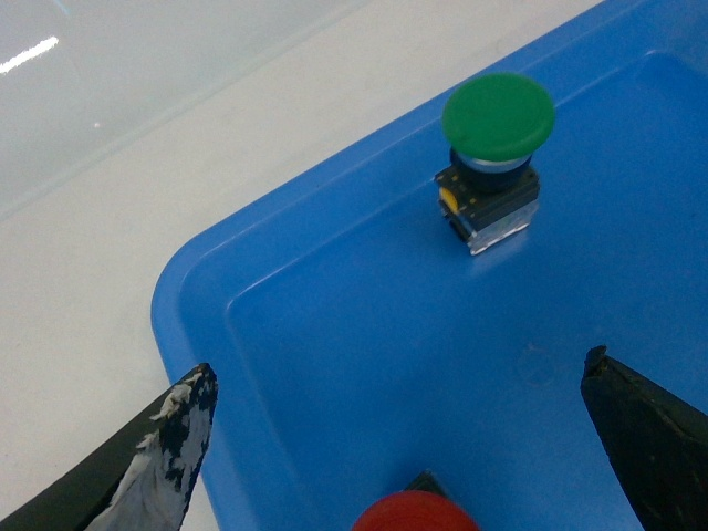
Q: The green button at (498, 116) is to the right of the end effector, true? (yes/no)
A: Yes.
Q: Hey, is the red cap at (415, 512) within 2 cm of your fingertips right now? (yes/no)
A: No.
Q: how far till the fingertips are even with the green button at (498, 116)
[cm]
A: 8.5 cm.
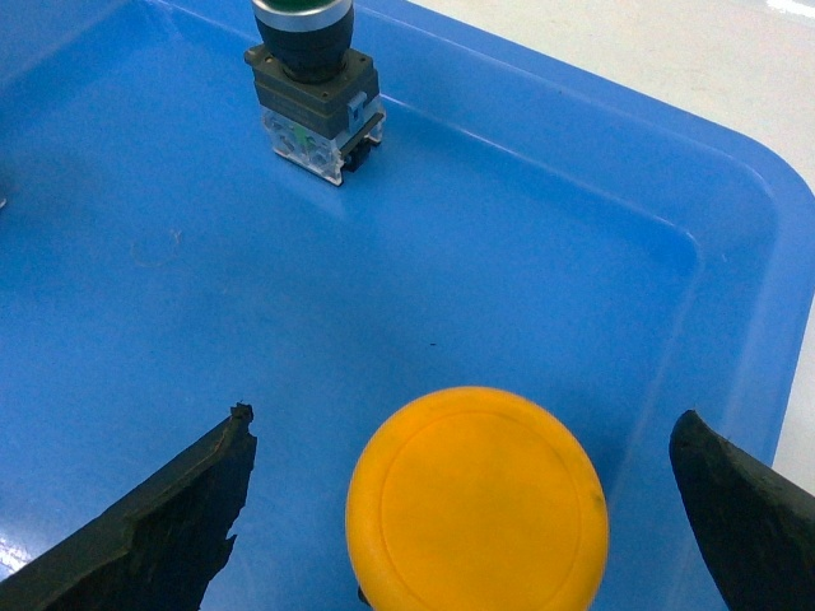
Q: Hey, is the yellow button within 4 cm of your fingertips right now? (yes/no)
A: Yes.
